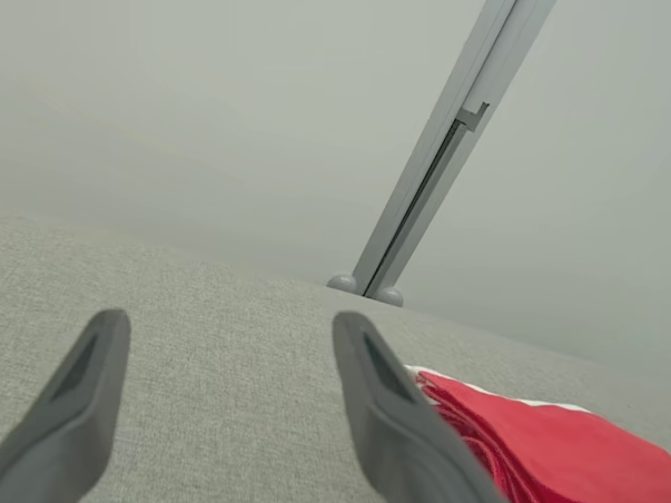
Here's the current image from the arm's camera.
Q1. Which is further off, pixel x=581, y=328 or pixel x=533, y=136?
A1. Pixel x=581, y=328.

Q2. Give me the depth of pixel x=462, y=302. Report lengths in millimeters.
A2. 803 mm.

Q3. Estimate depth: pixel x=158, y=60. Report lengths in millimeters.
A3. 600 mm.

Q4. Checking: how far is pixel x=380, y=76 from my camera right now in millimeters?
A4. 643 mm.

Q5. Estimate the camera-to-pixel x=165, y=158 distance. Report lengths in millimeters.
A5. 648 mm.

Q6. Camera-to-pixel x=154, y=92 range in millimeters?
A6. 614 mm.

